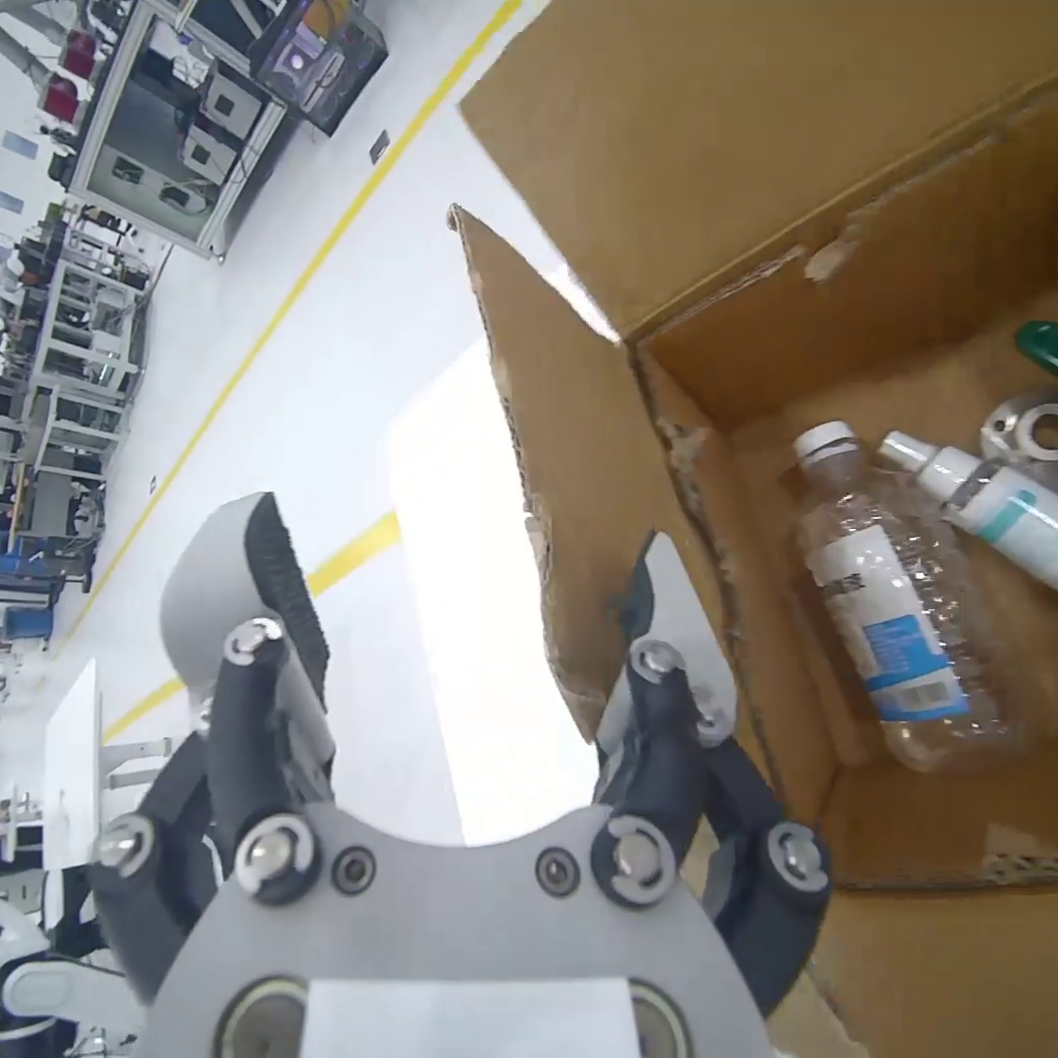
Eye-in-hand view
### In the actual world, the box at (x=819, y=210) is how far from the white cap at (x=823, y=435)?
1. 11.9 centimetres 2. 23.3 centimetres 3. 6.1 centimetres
1

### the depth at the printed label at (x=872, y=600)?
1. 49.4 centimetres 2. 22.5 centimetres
2

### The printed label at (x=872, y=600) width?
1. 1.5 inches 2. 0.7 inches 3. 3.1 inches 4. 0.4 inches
1

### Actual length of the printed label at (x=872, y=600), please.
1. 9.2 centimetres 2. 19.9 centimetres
1

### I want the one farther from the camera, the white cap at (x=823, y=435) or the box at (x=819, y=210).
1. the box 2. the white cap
2

